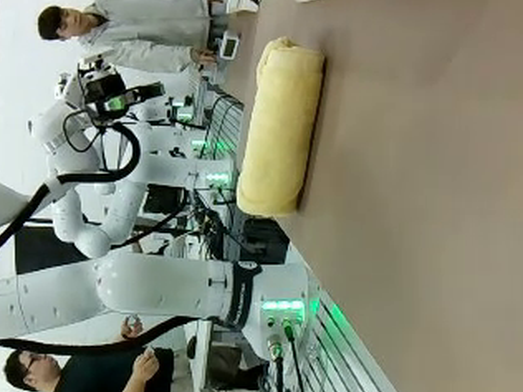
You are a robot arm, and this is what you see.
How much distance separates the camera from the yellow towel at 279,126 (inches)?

27.6

